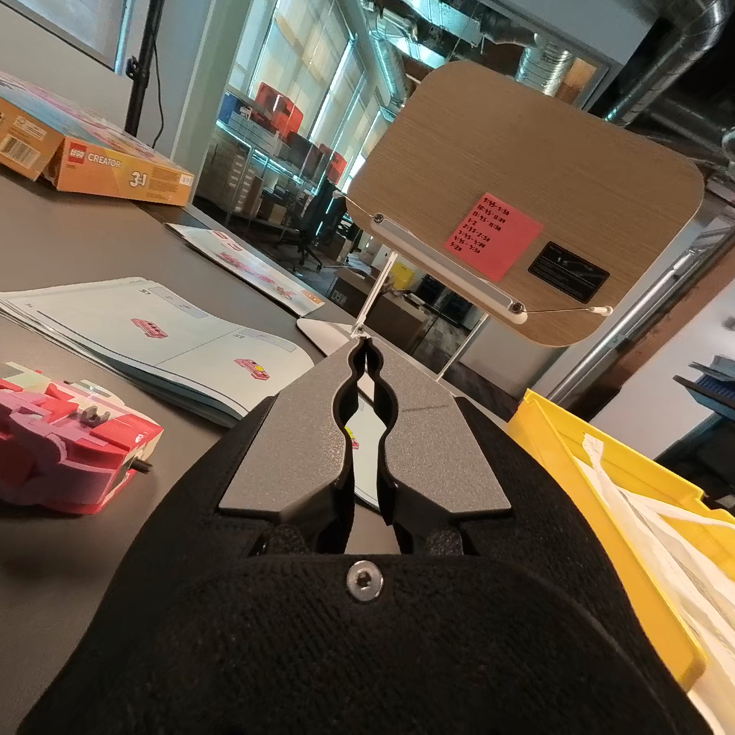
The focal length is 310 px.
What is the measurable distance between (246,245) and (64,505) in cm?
56.6

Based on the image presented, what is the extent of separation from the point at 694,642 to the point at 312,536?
144mm

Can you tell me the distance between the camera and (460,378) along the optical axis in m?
3.436

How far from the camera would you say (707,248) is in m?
3.238

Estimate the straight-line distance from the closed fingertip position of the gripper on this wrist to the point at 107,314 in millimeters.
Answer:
215

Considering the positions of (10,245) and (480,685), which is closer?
(480,685)

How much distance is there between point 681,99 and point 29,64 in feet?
15.188

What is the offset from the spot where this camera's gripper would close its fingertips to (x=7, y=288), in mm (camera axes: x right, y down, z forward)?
(-240, -39, 52)

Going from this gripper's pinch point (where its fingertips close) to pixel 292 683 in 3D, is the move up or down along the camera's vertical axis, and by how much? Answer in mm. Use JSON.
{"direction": "down", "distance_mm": 55}

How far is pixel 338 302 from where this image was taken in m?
3.225

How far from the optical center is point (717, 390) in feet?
5.789

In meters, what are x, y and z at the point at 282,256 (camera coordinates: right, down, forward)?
(-1.016, -1.332, 3.694)

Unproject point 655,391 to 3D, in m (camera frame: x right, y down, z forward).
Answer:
(3.571, 0.292, 3.827)

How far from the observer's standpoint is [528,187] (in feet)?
1.142

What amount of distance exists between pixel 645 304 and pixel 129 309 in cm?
500.5

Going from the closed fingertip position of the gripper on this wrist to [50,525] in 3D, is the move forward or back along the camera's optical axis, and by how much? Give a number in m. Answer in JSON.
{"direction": "back", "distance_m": 0.031}

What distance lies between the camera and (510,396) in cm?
390.6

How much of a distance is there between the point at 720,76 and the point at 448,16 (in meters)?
2.232

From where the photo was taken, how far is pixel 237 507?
0.065 metres

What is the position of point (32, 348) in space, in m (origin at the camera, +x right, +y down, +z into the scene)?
(-0.195, -0.011, 0.180)

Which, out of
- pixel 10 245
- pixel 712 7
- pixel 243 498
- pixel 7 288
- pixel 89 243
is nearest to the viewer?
pixel 243 498

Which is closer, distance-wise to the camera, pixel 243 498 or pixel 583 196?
pixel 243 498

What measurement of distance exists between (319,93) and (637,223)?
5884mm

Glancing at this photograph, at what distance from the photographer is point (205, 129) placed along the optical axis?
9.683ft

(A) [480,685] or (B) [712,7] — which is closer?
(A) [480,685]

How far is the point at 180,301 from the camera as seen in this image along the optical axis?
0.305m

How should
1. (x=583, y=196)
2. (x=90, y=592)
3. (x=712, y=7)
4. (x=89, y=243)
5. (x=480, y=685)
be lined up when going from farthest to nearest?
(x=712, y=7), (x=583, y=196), (x=89, y=243), (x=90, y=592), (x=480, y=685)
